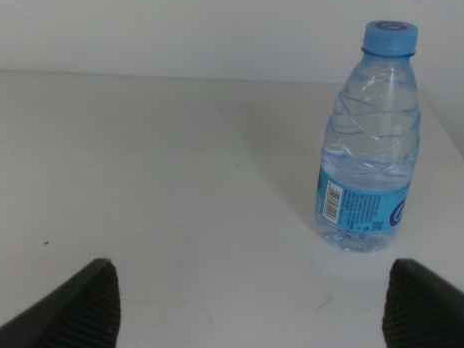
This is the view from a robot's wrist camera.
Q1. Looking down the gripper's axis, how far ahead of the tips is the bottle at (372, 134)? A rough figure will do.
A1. About 184 millimetres

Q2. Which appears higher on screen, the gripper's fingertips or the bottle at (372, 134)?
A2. The bottle at (372, 134)

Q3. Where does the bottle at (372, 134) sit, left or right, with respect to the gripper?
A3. Right

